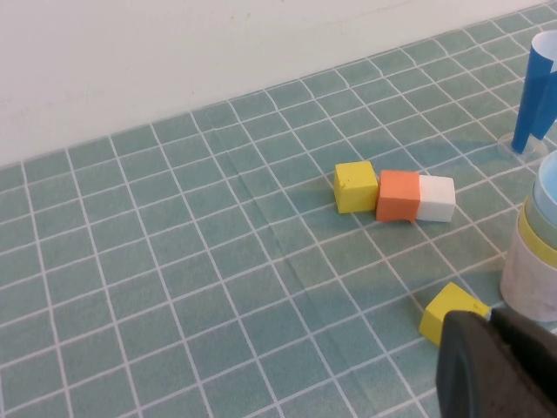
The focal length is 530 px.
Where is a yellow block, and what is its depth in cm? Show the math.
Location: (357, 187)
Edges: (353, 162), (358, 210)
Apparent size = √((358 - 353)² + (210 - 162)²) = 48 px
Actual size ≈ 4.7 cm
Distance = focal length · actual size / apparent size = 530 · 4.7 / 48 = 51.9 cm
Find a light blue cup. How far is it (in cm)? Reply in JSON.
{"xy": [544, 200], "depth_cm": 35.2}
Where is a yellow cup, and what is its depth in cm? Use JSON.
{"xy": [534, 243], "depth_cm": 37.4}
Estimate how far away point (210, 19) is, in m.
0.574
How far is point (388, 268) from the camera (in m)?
0.477
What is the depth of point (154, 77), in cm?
59.2
